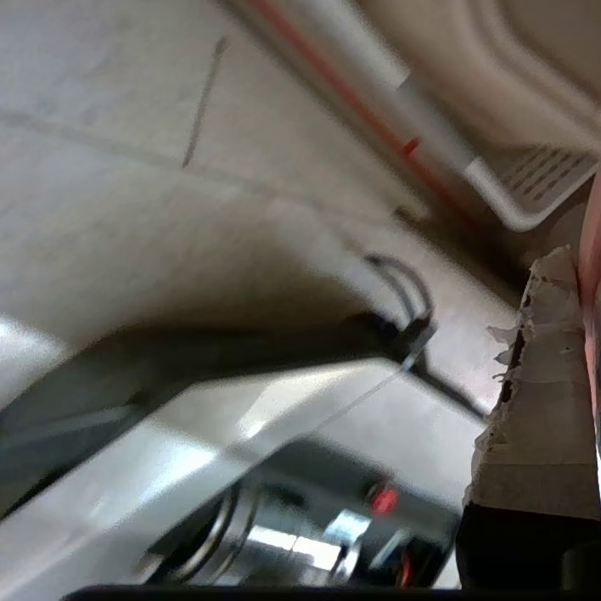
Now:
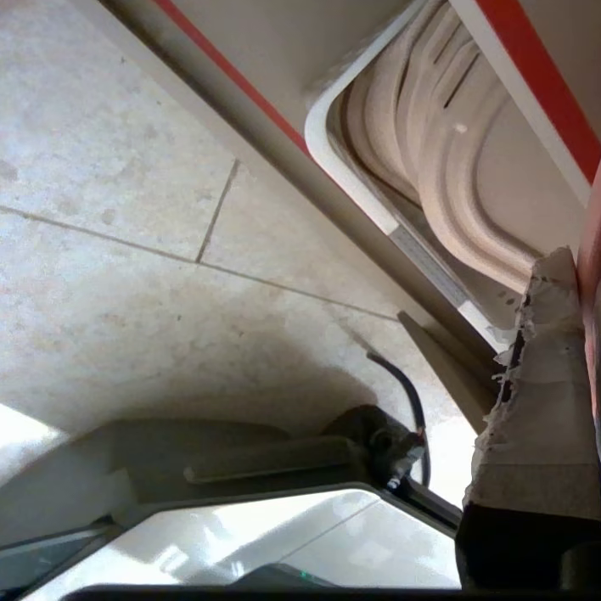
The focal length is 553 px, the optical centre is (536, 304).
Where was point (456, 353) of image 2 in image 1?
[455, 241]
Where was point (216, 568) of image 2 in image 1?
[253, 439]
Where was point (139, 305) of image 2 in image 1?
[130, 213]
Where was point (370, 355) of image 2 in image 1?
[368, 258]
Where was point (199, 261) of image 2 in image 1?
[186, 166]
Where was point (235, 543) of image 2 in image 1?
[265, 418]
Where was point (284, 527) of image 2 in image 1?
[313, 400]
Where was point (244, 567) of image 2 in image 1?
[280, 438]
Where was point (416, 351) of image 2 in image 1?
[412, 251]
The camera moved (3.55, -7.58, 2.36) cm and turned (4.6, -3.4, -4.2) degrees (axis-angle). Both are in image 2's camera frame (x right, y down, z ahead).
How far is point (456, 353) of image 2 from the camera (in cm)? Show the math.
Same point in image 1: (455, 241)
Lens distortion: small
Without the rotation = (455, 241) rotated by (-4.6, 3.4, 4.2) degrees = (492, 281)
Shift in y = 281 - 353 = -72 px
Pixels from centre = 281 - 304 = -23 px
Depth = (focal length * move down - pixels from centre * move ahead) / shift = (553 * (-7.58) - (-23) * 2.36) / (-72) = (-4191.74 - (-54.28)) / (-72) = -4137.46 / (-72) = 57.5 cm
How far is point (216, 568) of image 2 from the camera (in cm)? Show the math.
Same point in image 1: (253, 439)
Lens distortion: small
Without the rotation = (253, 439) rotated by (-4.6, 3.4, 4.2) degrees = (277, 462)
Shift in y = 462 - 568 = -106 px
Pixels from centre = 462 - 304 = 158 px
Depth = (focal length * move down - pixels from centre * move ahead) / shift = (553 * (-7.58) - 158 * 2.36) / (-106) = (-4191.74 - 372.88) / (-106) = -4564.62 / (-106) = 43.1 cm
